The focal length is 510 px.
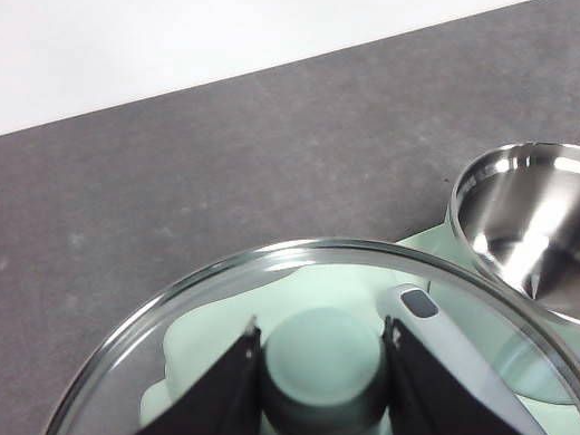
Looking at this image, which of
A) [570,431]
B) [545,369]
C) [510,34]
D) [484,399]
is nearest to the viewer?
[545,369]

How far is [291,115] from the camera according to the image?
616 mm

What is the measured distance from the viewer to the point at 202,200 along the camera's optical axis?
0.520 m

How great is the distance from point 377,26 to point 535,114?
0.256 m

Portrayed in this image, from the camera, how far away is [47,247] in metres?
0.482

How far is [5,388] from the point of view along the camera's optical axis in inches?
15.34

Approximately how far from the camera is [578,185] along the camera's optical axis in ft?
1.183

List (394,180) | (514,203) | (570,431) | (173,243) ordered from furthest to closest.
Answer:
(394,180)
(173,243)
(514,203)
(570,431)

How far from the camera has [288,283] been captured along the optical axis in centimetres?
18.3

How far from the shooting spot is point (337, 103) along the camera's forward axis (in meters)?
0.631

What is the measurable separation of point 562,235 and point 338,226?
0.650ft

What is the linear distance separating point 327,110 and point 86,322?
35.9 cm

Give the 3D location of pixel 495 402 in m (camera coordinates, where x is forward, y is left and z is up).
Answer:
(0.206, -0.085, -0.077)

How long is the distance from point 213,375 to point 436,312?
0.170 m

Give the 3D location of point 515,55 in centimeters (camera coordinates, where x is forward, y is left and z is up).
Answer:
(70.1, -31.9, 23.0)

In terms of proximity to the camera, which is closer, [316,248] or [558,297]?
[316,248]

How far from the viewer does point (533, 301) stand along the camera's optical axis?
0.854 ft

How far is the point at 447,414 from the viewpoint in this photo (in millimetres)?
78

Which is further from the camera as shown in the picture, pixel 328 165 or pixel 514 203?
pixel 328 165

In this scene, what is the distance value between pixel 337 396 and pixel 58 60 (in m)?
0.569

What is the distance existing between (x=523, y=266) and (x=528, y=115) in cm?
29.0

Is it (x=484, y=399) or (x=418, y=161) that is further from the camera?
(x=418, y=161)

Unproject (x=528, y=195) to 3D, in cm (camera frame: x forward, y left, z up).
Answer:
(37.3, -18.0, 1.6)
